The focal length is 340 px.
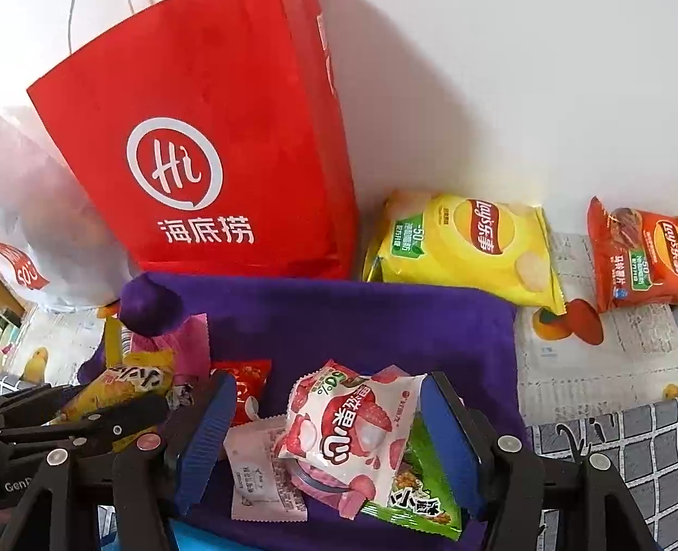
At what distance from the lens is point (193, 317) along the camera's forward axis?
0.919ft

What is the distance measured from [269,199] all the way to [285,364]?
13.2cm

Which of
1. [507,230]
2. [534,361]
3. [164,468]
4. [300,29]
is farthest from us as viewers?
[507,230]

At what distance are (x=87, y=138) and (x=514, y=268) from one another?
1.216 ft

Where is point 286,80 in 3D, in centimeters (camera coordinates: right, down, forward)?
(-2.7, -10.5, 15.8)

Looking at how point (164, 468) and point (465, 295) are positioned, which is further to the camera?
point (465, 295)

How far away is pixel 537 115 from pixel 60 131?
0.412 metres

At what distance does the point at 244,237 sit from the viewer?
10.27 inches

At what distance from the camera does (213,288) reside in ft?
0.996

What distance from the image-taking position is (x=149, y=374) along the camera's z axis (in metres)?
0.167

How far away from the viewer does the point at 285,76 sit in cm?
15.6

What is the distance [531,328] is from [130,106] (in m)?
0.364

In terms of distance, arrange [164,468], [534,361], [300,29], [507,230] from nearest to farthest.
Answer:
[164,468] → [300,29] → [534,361] → [507,230]

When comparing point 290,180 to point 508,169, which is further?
point 508,169

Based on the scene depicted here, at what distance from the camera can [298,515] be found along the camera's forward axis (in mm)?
186

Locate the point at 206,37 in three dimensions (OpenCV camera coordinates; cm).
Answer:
(-7.0, -13.1, 13.8)

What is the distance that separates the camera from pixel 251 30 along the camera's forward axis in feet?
0.442

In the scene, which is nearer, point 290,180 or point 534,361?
point 290,180

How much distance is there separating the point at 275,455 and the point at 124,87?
265 millimetres

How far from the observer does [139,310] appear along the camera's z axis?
285 mm

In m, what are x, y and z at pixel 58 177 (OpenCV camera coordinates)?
(-0.296, -0.109, 0.253)

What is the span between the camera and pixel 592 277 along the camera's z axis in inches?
11.35

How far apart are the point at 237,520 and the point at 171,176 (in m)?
0.254
